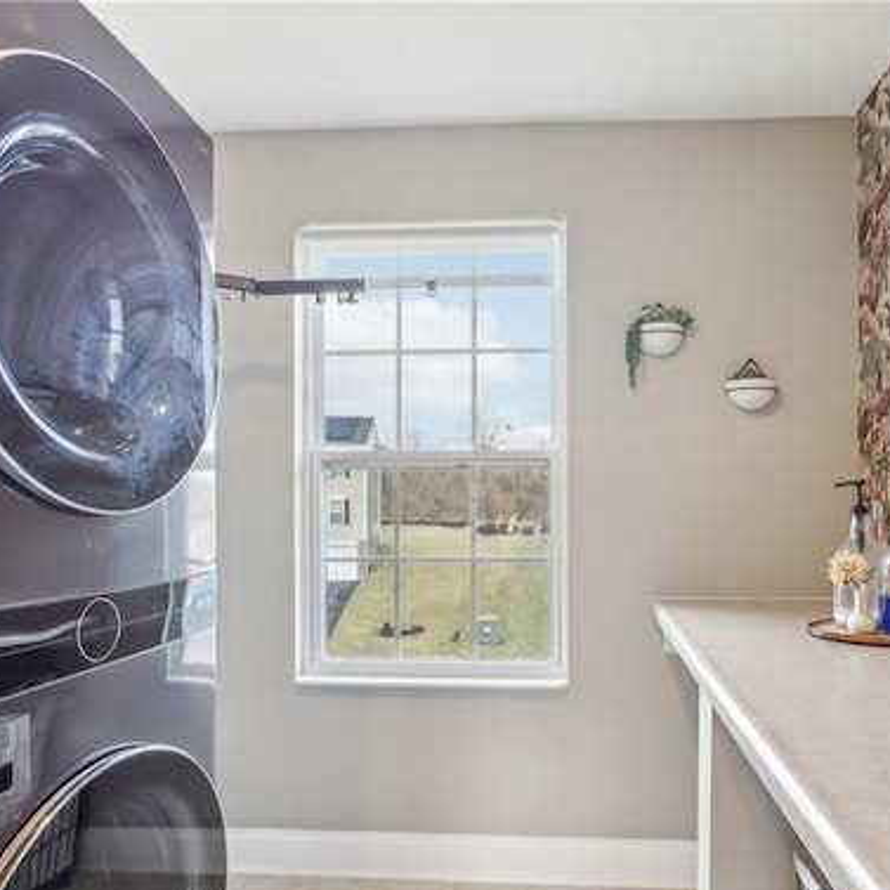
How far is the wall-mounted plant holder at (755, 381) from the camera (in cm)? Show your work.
Edge pixels: (733, 371), (769, 408)
True span ≈ 16.3 cm
Apparent span = √((769 − 733)² + (408 − 371)²) = 52 px
Focal length ≈ 690 px
Depth = focal length × true span / apparent span = 690 × 16.3 / 52 = 216.3 cm
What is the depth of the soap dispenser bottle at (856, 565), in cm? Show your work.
Edge pixels: (855, 478), (850, 633)
True span ≈ 37.0 cm
Apparent span = √((855 − 850)² + (633 − 478)²) = 155 px
Depth = focal length × true span / apparent span = 690 × 37.0 / 155 = 164.7 cm
